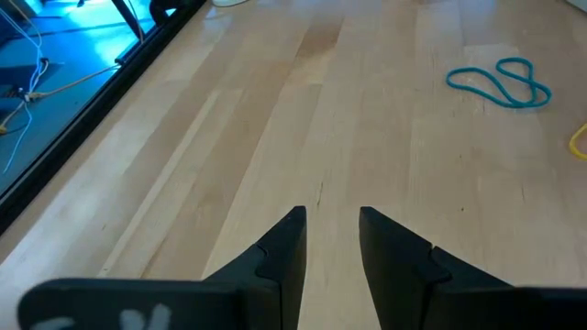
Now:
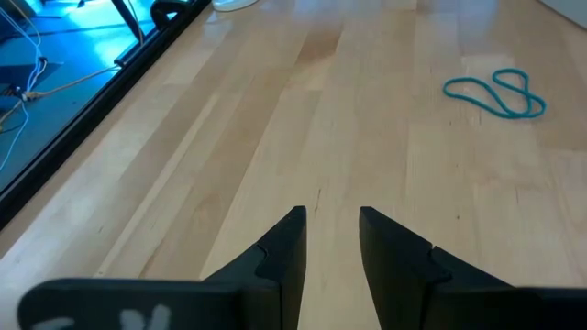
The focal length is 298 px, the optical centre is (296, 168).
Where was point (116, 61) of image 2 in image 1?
[116, 60]
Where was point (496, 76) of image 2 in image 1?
[500, 65]
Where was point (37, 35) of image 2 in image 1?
[38, 35]
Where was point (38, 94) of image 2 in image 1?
[41, 95]
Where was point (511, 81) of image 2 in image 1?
[515, 70]
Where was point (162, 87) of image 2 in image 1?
[163, 84]
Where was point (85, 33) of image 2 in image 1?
[86, 32]
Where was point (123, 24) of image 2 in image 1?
[123, 22]
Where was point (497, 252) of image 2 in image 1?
[502, 244]
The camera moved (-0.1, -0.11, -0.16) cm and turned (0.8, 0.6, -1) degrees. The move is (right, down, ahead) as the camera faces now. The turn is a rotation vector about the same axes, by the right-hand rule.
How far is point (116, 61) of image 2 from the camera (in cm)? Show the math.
Match in image 1: (116, 60)
Lens distortion: small
With the camera's turn undone = (116, 60) rotated by (-0.8, -0.6, 1) degrees = (115, 61)
Shift in x = 115 - 116 = -1 px, too small to triangulate
Depth by eye ~ 266.4 cm
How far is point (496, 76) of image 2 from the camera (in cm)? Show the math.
Match in image 1: (500, 65)
Lens distortion: small
With the camera's turn undone = (500, 65) rotated by (-0.8, -0.6, 1) degrees = (496, 74)
Shift in y = 74 - 76 = -2 px, too small to triangulate
Depth by eye ~ 28.5 cm
